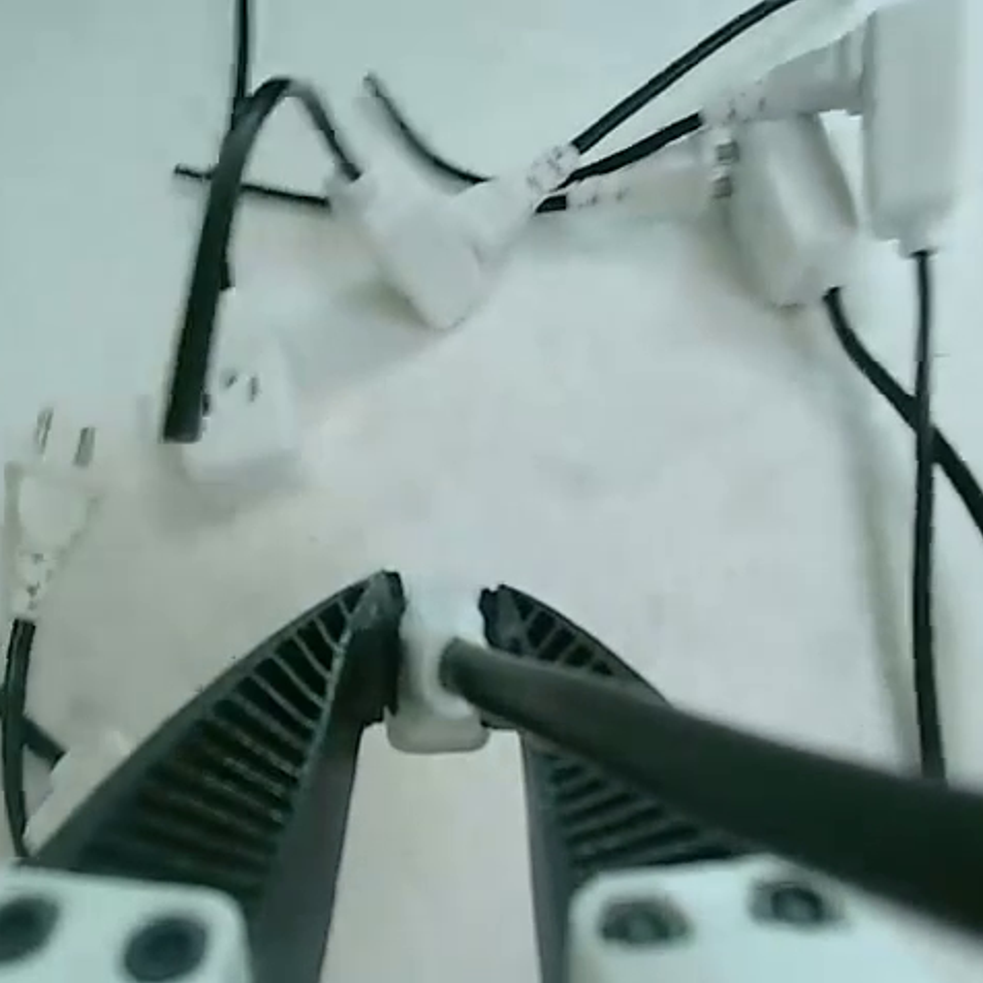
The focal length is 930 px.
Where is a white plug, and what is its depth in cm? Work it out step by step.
Location: (789, 205)
Edges: (769, 122), (814, 303)
Size in the image = sqrt((814 - 769)^2 + (303 - 122)^2) = 187 px
Real size: about 4.9 cm
Depth = focal length * real size / size in the image = 930 * 4.9 / 187 = 24.4 cm
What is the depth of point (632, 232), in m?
0.275
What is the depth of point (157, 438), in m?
0.258
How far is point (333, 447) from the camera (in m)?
0.252
